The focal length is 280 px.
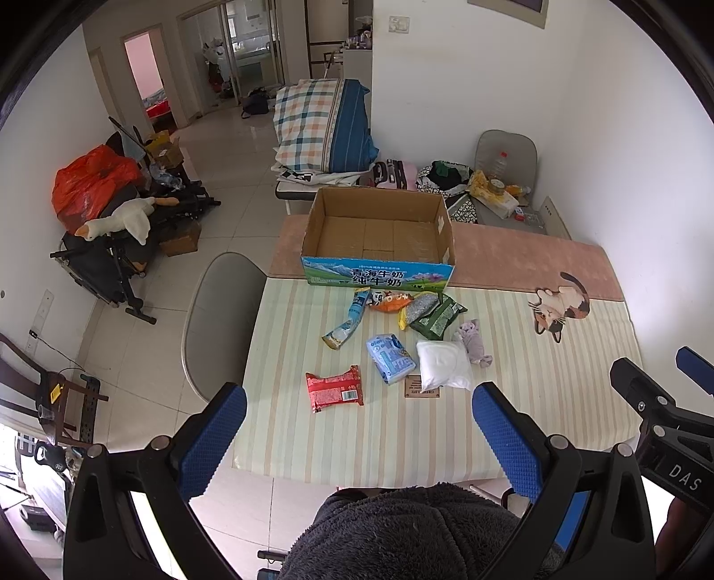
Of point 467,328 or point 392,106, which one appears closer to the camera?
point 467,328

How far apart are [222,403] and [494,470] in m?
0.557

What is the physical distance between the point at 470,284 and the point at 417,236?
19.4cm

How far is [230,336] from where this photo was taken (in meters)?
0.554

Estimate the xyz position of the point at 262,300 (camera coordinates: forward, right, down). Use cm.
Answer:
(63.3, -23.1, -0.1)

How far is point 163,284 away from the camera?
60.23 inches

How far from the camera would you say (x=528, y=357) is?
1.806 ft

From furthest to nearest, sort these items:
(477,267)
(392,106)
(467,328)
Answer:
(392,106), (477,267), (467,328)

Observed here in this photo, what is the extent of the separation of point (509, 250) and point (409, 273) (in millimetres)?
377

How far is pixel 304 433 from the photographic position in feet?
1.580

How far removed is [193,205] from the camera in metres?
1.616

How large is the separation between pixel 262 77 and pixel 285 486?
4.916 m

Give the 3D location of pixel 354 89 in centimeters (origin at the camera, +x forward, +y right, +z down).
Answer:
(112.2, -2.0, -110.3)

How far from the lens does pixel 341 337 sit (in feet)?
1.889

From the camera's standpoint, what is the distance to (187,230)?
63.18 inches

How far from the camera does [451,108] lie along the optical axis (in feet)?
3.426

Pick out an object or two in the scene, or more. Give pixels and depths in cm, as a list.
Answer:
- lilac cloth (474,343): 53.2 cm
- grey chair (218,312): 53.4 cm
- pink runner (526,258): 70.4 cm
- white pouch (444,365): 49.6 cm
- empty cardboard box (379,236): 72.5 cm
- striped table (558,401): 48.7 cm

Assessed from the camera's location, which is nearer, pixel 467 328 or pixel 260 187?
pixel 467 328
